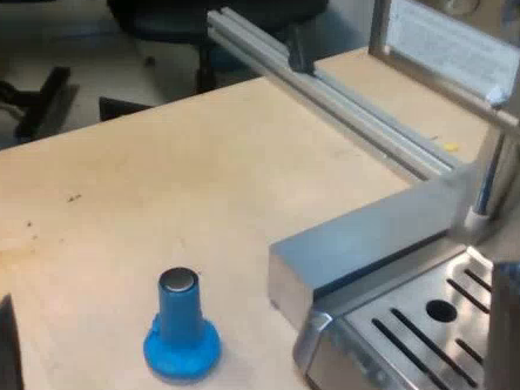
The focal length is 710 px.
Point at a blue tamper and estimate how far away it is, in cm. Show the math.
Pixel: (182, 344)
Opposite edges: (153, 318), (216, 333)
Apparent size = √((216 - 153)² + (333 - 318)²) = 65 px
Physical size ≈ 4.4 cm
Depth = focal length × physical size / apparent size = 710 × 4.4 / 65 = 48.1 cm
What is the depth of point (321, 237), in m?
0.50
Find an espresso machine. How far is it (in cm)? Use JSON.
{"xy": [443, 303], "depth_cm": 44.3}
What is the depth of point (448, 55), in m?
0.29
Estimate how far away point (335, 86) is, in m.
0.72
